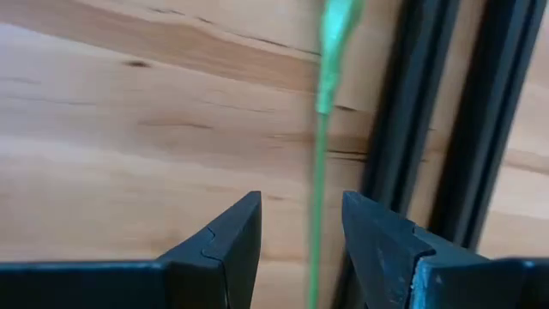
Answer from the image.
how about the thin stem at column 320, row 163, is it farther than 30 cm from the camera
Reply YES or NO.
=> NO
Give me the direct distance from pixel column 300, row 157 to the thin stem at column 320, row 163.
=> 1.1 cm
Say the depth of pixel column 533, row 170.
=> 16.8 cm
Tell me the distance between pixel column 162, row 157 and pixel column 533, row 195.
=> 21.8 cm
